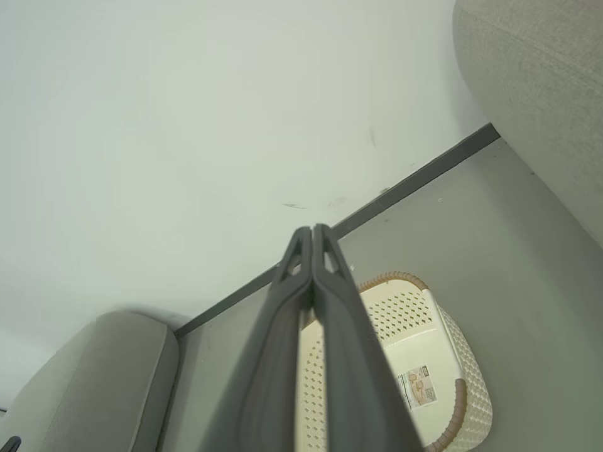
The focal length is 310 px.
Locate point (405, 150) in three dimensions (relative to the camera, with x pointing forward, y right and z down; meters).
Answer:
(0.628, 0.212, -0.152)

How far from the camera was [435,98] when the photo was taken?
21.52 inches

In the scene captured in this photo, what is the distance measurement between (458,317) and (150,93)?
2.106 ft

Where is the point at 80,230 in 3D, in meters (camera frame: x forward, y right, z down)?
(0.798, -0.579, 0.011)

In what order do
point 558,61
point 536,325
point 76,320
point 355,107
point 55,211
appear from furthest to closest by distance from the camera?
point 76,320, point 55,211, point 355,107, point 536,325, point 558,61

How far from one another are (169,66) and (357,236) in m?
0.529

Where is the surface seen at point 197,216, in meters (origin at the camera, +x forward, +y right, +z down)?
(0.764, -0.255, -0.024)

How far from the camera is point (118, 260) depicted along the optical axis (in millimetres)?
891

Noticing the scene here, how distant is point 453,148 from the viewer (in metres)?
0.624

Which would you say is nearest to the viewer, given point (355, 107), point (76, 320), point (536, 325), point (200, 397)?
point (536, 325)

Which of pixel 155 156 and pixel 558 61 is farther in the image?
pixel 155 156

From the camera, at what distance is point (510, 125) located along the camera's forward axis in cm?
33.0

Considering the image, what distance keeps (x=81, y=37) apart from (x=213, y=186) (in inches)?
13.38

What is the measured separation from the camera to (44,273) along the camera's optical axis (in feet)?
3.062

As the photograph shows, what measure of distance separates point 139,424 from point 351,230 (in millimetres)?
795

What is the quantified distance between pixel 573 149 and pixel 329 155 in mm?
447

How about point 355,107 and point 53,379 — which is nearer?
point 355,107

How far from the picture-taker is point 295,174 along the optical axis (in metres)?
0.670

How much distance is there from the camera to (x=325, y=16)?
452 mm

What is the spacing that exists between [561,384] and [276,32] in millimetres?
608

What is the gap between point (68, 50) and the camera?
475 millimetres

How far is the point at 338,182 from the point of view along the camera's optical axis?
0.690 metres

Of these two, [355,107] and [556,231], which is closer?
[556,231]
